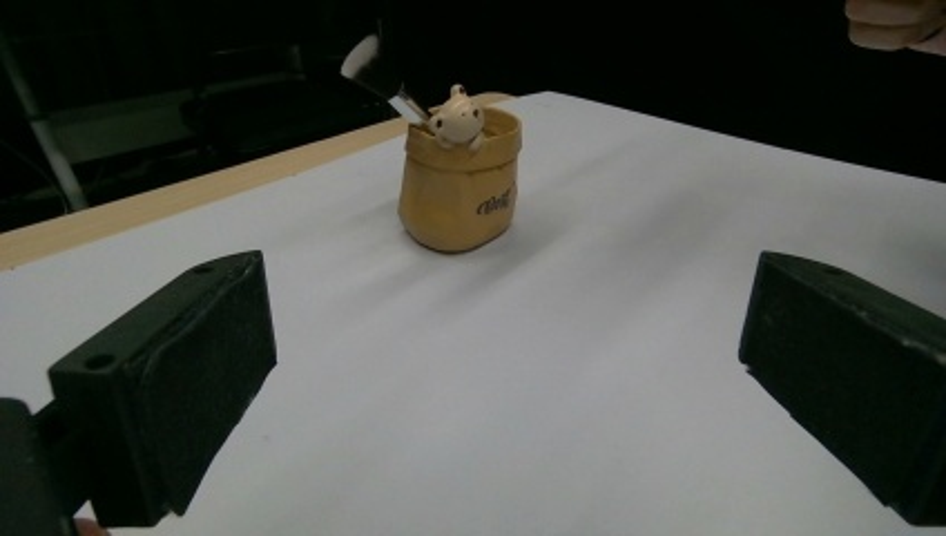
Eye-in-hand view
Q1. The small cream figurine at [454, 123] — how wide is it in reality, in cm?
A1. around 2.9 cm

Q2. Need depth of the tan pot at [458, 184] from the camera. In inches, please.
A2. around 11.7 in

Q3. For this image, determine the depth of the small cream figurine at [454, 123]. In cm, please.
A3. around 27.0 cm

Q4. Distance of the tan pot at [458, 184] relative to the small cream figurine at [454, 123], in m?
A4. around 0.040 m

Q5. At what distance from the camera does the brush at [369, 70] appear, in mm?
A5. around 270 mm

